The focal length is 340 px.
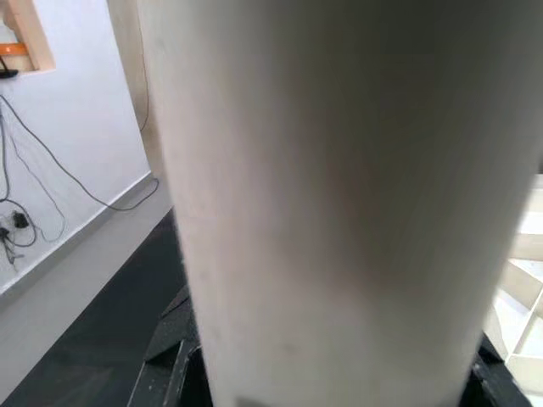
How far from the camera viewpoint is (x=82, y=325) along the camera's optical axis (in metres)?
0.32

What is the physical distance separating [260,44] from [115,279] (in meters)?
0.39

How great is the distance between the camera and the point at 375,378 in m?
0.06

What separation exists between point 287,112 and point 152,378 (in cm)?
5.3

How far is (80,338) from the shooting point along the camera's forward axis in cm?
30.7

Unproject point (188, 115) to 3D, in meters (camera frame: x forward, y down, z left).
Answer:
(0.050, -0.012, 0.012)

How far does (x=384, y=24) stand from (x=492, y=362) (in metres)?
0.06

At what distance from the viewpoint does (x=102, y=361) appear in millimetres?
283

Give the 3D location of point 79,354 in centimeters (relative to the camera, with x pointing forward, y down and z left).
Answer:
(29.2, 13.2, 16.5)

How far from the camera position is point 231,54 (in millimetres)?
46

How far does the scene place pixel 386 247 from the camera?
5.0cm

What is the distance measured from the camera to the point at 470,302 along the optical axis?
0.06 m

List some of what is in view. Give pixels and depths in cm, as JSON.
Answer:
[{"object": "white leg", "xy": [339, 204], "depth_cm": 4.9}]

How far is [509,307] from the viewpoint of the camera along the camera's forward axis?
0.936 feet

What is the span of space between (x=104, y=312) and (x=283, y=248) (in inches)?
13.47

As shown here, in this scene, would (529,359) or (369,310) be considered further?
(529,359)

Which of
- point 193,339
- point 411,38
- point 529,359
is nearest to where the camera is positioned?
point 411,38

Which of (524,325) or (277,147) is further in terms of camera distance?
(524,325)
